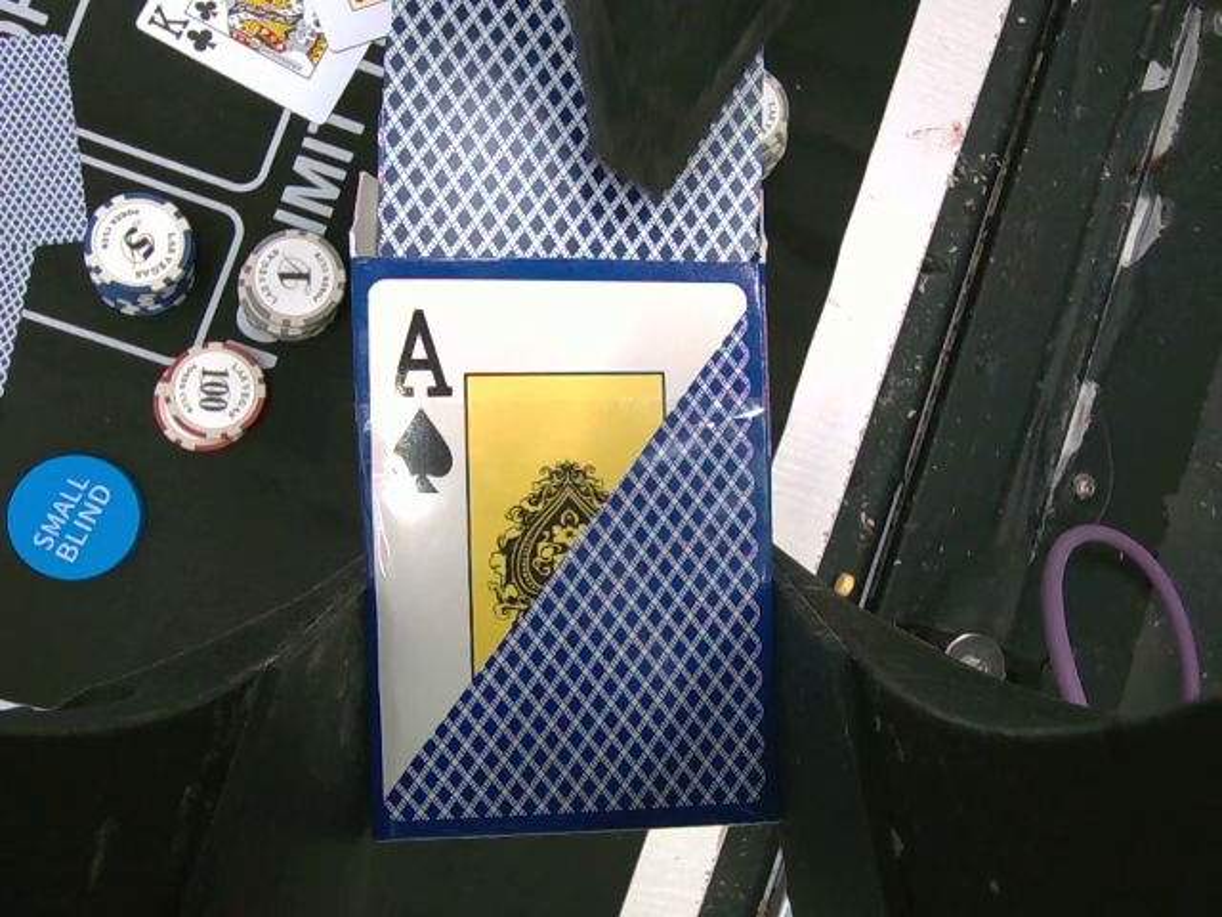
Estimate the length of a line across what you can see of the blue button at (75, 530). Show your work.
Physical span: about 5.0 cm
Opposite edges: (75, 455), (75, 579)
Span in pixels = 579 - 455 = 124 px
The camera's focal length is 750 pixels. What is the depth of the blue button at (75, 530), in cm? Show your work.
Depth = focal length * physical span / span in pixels = 750 * 5.0 / 124 = 30.2 cm
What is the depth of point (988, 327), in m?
0.35
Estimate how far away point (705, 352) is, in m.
0.12
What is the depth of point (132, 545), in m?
0.30
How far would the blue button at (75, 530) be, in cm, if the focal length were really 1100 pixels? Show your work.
Depth = focal length * physical span / span in pixels = 1100 * 5.0 / 124 = 44.4 cm
